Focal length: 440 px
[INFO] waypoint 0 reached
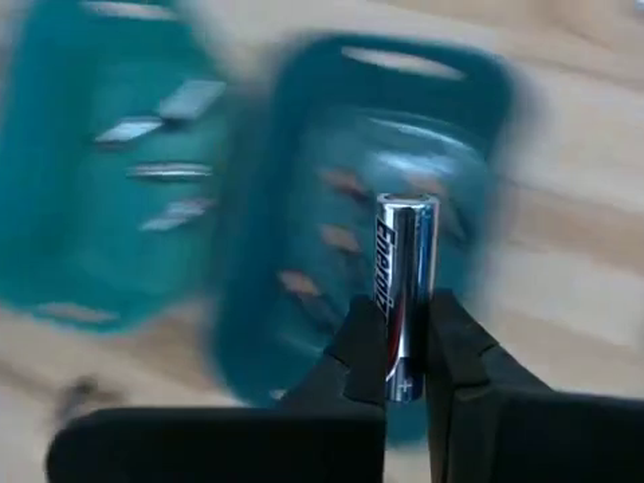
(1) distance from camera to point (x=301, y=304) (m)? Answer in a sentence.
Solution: The camera sees point (x=301, y=304) at a depth of 0.310 m.
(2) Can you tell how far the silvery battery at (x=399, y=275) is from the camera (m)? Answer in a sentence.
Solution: The camera depth at the silvery battery at (x=399, y=275) is 0.091 m.
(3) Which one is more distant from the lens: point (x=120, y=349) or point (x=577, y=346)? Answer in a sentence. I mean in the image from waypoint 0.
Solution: Comparing point (x=120, y=349) with point (x=577, y=346), the object at greater depth is point (x=120, y=349).
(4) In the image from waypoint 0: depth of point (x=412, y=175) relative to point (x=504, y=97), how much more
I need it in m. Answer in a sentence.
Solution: Measured from the camera, point (x=412, y=175) sits behind point (x=504, y=97) by 0.061 m.
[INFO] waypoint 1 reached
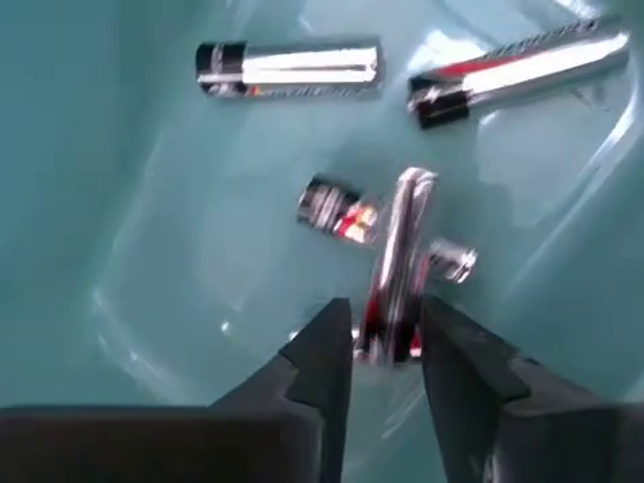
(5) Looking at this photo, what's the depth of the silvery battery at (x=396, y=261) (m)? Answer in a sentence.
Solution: In this image, the depth of the silvery battery at (x=396, y=261) is roughly 0.108 m.
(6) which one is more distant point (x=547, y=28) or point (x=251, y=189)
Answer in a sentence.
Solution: Comparing point (x=251, y=189) and point (x=547, y=28), the more distant object is point (x=251, y=189).
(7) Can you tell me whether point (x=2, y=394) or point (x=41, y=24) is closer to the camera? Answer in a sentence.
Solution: Weighing point (x=2, y=394) against point (x=41, y=24) for camera distance, the nearer is point (x=41, y=24).
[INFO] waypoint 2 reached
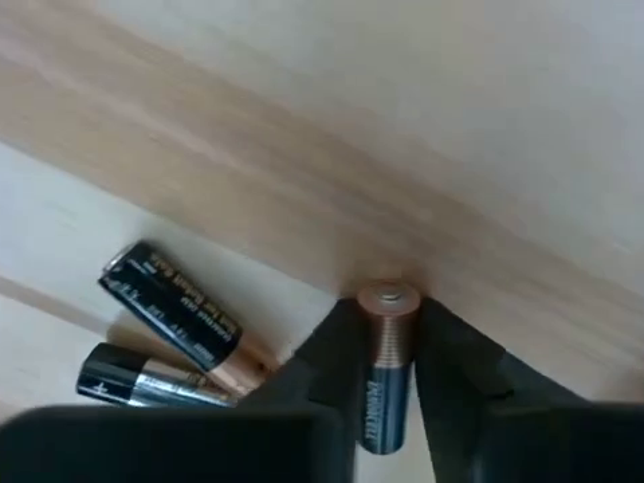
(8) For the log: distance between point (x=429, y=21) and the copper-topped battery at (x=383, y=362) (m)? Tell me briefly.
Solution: Straight-line distance, point (x=429, y=21) to the copper-topped battery at (x=383, y=362): 0.066 m.
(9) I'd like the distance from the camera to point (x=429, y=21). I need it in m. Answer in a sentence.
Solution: The camera is separated from point (x=429, y=21) by 0.071 m.
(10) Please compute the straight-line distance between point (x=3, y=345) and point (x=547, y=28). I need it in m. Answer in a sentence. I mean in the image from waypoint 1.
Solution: The segment joining point (x=3, y=345) and point (x=547, y=28) has a length of 0.173 m.
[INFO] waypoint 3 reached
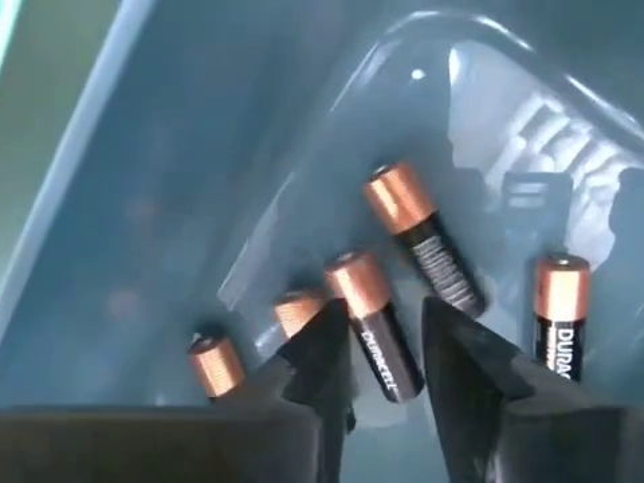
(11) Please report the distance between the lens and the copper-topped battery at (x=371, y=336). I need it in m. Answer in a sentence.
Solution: In camera coordinates, the copper-topped battery at (x=371, y=336) has a depth of 0.123 m.
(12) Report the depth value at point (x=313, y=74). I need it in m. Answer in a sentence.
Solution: The image puts point (x=313, y=74) at a depth of 0.117 m.
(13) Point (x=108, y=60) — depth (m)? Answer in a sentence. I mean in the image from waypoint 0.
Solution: Point (x=108, y=60) sits 0.337 m from the camera.
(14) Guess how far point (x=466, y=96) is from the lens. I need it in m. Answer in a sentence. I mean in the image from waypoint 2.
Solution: Along the camera's viewing axis, point (x=466, y=96) is 0.076 m out.
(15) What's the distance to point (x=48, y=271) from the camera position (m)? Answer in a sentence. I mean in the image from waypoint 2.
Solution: Measured from the camera, point (x=48, y=271) is 0.099 m away.
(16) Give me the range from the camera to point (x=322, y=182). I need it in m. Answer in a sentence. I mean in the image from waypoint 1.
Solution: The camera's distance to point (x=322, y=182) comes out to 0.124 m.
